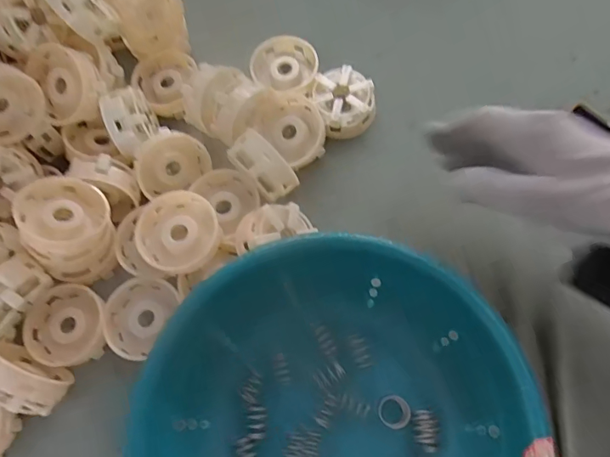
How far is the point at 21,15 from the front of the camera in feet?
1.35

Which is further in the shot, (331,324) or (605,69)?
(605,69)

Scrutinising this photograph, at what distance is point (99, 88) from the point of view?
0.44 m

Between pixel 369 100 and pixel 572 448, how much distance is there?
0.35 meters

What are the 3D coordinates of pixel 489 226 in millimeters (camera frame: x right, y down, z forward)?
(160, -2, 419)

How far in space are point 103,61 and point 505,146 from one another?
0.36 m

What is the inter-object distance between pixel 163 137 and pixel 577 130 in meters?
0.33

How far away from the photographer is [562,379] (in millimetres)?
395

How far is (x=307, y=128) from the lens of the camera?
0.46 m

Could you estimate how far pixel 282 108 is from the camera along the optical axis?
1.547 ft

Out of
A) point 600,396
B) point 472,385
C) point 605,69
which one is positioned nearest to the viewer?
point 472,385

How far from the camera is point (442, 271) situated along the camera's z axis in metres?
0.35

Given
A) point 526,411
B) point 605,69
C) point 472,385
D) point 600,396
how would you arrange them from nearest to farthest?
1. point 526,411
2. point 472,385
3. point 600,396
4. point 605,69

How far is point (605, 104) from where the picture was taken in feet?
1.59

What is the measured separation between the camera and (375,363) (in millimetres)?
393

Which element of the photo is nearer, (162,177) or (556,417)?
(556,417)

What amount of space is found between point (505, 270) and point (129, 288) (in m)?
0.33

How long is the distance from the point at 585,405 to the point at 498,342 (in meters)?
0.13

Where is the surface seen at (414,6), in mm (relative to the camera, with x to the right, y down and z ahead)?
(125, -255, 554)

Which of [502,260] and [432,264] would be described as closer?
[432,264]

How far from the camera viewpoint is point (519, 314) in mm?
412

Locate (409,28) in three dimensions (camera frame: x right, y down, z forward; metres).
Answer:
(0.117, -0.225, 0.543)

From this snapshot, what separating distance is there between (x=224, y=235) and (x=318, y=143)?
0.411ft
